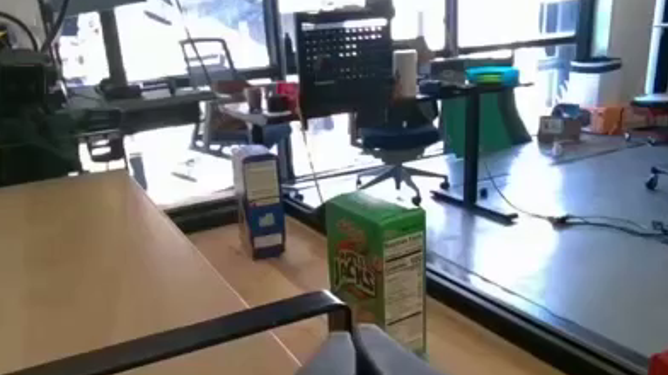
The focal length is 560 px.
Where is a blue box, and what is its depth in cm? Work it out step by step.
Location: (256, 184)
Endpoints: (252, 145), (266, 256)
Span in the image = √((266 − 252)² + (256 − 145)²) = 112 px
Actual span ≈ 13.4 cm
Distance = focal length × actual span ÷ span in the image = 560 × 13.4 ÷ 112 = 67.0 cm
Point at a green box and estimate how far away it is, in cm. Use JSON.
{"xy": [374, 227], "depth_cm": 38.8}
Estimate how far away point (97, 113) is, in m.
0.571
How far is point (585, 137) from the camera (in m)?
5.247
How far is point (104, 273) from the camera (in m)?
0.261
